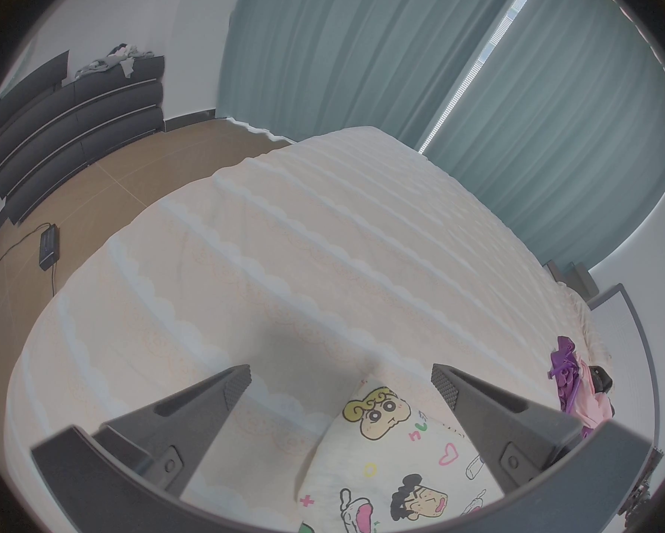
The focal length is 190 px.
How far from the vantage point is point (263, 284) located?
0.162 m

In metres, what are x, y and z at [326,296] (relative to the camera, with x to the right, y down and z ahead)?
(-0.005, 0.027, 0.176)

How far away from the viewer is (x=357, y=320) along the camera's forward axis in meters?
0.171

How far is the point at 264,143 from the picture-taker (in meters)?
1.290

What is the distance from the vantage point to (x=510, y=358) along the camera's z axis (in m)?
0.215

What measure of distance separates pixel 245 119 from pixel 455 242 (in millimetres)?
1874

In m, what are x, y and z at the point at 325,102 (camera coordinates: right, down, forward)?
(-0.059, -1.098, 1.067)

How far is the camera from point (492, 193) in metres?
0.970

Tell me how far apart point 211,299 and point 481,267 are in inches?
17.64

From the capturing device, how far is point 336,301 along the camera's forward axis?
6.92 inches

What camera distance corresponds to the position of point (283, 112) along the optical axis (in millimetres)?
1224

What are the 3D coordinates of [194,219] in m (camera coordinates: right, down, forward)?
(-0.143, -0.050, 0.175)

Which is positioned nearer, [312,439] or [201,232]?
[312,439]

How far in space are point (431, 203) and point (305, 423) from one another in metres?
0.483

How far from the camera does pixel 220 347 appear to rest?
120mm

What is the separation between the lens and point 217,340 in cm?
12.2

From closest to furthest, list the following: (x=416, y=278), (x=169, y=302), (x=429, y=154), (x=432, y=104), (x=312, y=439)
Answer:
(x=312, y=439) < (x=169, y=302) < (x=416, y=278) < (x=432, y=104) < (x=429, y=154)

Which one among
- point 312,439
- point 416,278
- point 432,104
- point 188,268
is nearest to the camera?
point 312,439

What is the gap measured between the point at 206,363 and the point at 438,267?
11.86 inches

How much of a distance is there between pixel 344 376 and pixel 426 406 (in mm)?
85

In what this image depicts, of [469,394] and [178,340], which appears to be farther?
[178,340]

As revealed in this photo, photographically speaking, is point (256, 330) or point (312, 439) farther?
point (256, 330)

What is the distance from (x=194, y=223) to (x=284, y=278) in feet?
0.367
